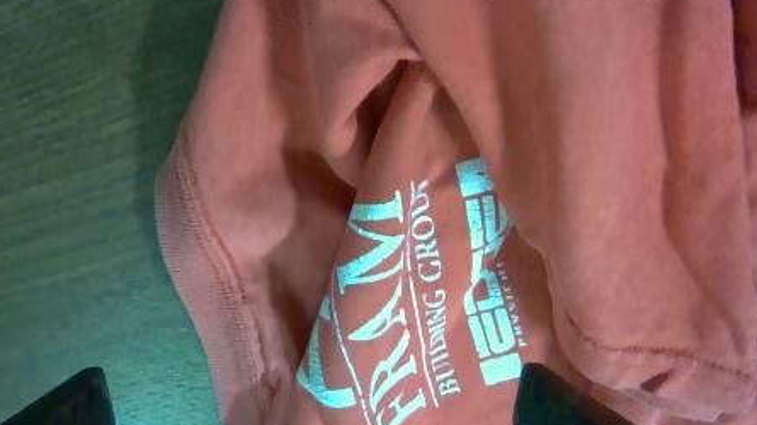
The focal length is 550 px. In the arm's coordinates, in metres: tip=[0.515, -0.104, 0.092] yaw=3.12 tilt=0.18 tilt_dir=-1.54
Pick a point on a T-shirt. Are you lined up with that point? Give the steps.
T-shirt: pixel (511, 170)
Going straight down, the gripper lands at: (318, 227)
Offset right in the image ≈ 0.051 m
Offset up in the image ≈ 0.026 m
Image right, in the arm's axes = (cos(yaw), sin(yaw)) = (cos(3.12), sin(3.12)) = (-1.000, 0.022)
Image up, in the arm's axes = (-sin(yaw), cos(yaw)) = (-0.022, -1.000)
Move = offset right × image right + offset up × image up = 0.051 × (-1.000, 0.022) + 0.026 × (-0.022, -1.000) = (-0.052, -0.025) m
Goal = tip + move = (0.515, -0.104) + (-0.052, -0.025) = (0.463, -0.129) m
Length of the move = √((-0.052)² + (-0.025)²) = 0.058 m
Lined up (within 0.02 m)? 0.058 ≥ 0.02, so no
